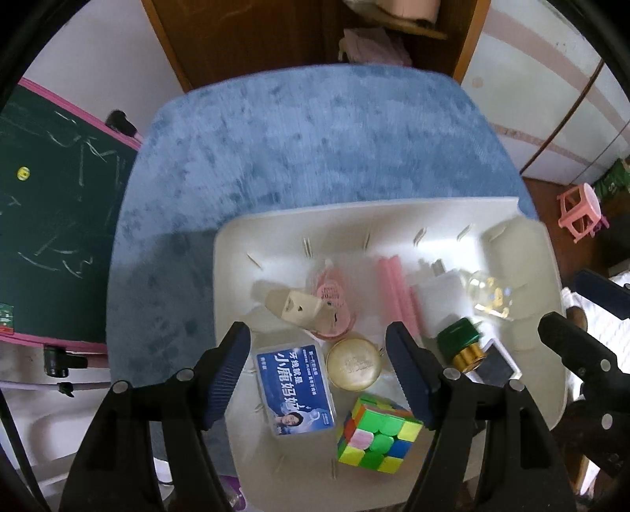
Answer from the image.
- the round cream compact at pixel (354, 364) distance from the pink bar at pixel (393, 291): 0.077 metres
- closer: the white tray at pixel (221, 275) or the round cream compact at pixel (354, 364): the white tray
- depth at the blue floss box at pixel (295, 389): 0.184 metres
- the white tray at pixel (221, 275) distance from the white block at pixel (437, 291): 0.188 metres
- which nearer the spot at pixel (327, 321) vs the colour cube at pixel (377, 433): the colour cube at pixel (377, 433)
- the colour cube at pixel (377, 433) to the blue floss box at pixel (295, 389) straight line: 0.078 metres
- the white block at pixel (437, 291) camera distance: 0.205 metres
